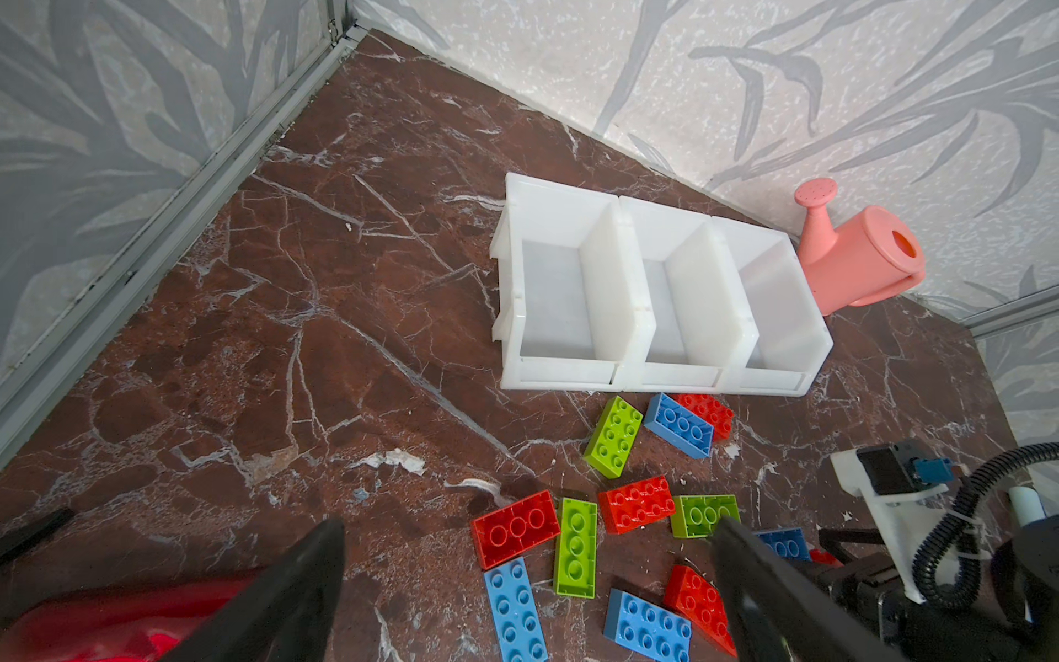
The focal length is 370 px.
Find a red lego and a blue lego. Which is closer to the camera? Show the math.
Red lego: pixel (516, 527), depth ≈ 28.7 cm
Blue lego: pixel (670, 421), depth ≈ 36.5 cm
Depths: 28.7 < 36.5
Answer: red lego
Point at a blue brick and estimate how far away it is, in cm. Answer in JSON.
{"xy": [645, 628], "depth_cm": 28.7}
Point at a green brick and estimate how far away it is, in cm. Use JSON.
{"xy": [575, 548], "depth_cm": 30.4}
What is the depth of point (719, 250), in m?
0.40
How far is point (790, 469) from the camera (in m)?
0.42
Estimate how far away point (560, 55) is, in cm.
50.7
